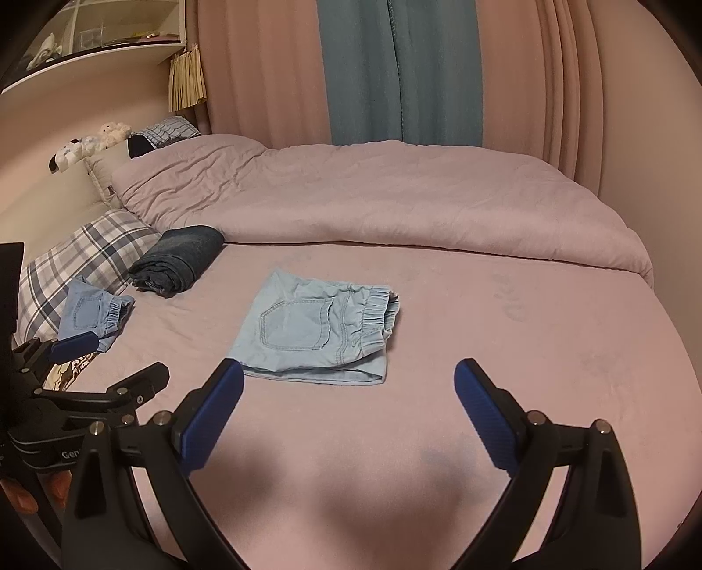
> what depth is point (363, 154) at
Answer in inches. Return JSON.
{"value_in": 34.5}
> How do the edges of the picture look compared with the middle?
Curved and darkened at the corners
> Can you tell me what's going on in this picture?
Black gripper jaws with blue pads reach over a pink bed where folded denim clothes are laid out, with pillows, a duvet and curtains behind.
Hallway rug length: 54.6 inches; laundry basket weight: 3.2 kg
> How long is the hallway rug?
The hallway rug is 54.6 inches long.
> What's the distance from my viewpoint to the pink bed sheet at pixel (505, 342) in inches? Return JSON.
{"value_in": 12.8}
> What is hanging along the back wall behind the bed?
Curtains
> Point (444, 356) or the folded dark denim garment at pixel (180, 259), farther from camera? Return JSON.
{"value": "folded dark denim garment at pixel (180, 259)"}
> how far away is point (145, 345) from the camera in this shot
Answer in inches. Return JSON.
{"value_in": 14.5}
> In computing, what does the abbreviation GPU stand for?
Graphics processing unit
